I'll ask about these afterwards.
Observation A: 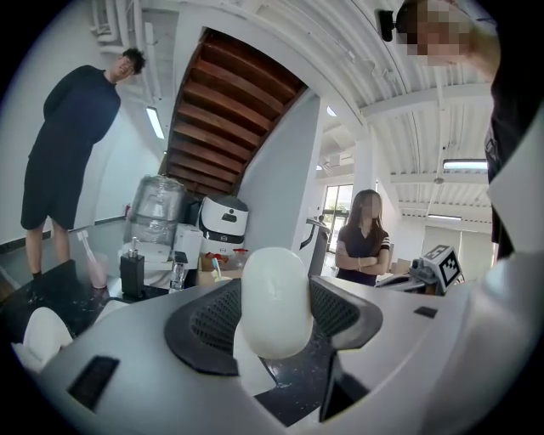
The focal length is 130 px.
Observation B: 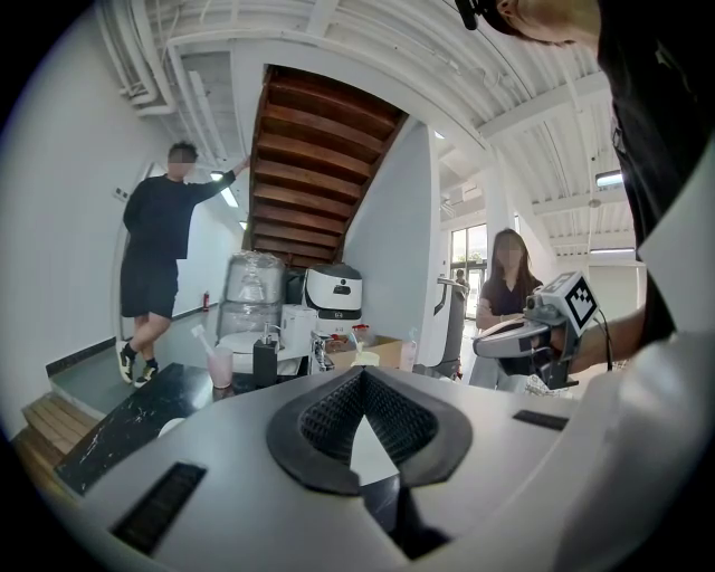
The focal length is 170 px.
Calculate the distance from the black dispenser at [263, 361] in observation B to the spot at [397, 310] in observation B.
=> approximately 105.3 cm
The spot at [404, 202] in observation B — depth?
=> approximately 134.1 cm
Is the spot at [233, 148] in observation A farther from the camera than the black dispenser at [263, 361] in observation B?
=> yes
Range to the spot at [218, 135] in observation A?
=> approximately 158.5 cm
